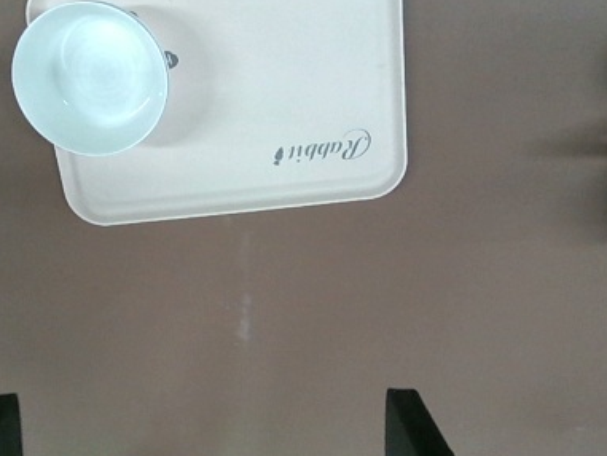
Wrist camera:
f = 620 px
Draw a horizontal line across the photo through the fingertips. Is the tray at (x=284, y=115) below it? No.
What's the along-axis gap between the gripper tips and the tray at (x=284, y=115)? 38.4 centimeters.
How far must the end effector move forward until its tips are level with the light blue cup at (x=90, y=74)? 36.0 centimeters.
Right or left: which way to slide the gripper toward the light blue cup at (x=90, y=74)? Left.
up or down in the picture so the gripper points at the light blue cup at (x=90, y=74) Up.
